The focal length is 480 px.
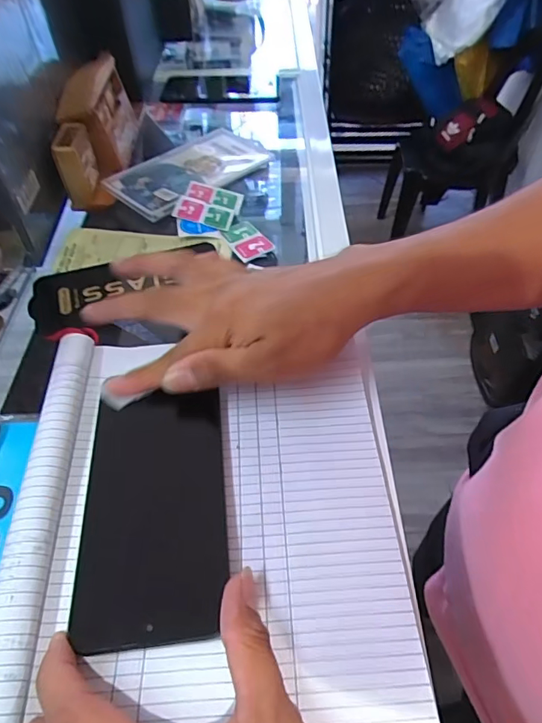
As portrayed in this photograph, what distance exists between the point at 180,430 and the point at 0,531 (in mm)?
120

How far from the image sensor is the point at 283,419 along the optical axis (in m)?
0.317

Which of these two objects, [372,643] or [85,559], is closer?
[372,643]

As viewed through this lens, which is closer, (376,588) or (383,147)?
(376,588)

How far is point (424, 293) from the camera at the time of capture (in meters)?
0.314

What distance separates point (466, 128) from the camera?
5.416 ft

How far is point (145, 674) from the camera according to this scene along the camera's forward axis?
22.8 centimetres

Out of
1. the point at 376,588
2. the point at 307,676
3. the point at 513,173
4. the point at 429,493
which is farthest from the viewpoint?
the point at 513,173

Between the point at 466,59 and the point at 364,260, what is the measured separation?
179.9 cm

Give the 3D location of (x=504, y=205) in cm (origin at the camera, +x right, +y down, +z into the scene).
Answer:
(16.3, -10.9, 33.5)

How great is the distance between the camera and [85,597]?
253 millimetres

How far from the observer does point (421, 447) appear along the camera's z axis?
4.786 ft

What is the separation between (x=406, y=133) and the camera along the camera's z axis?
2044 millimetres

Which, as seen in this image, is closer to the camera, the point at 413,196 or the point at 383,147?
the point at 413,196

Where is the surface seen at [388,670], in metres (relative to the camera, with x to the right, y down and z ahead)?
(0.056, 0.146, 0.228)

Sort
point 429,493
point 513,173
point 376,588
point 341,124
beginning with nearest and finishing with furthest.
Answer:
point 376,588 < point 429,493 < point 513,173 < point 341,124

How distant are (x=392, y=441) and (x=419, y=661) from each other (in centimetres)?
126.2

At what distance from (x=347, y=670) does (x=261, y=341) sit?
0.174 metres

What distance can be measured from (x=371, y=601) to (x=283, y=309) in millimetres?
165

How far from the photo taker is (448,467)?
1.429 metres

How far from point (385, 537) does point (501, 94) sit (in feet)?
6.333

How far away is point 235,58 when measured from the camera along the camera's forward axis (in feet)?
3.902

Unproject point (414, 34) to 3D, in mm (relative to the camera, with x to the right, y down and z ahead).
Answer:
(508, -1161, 1708)
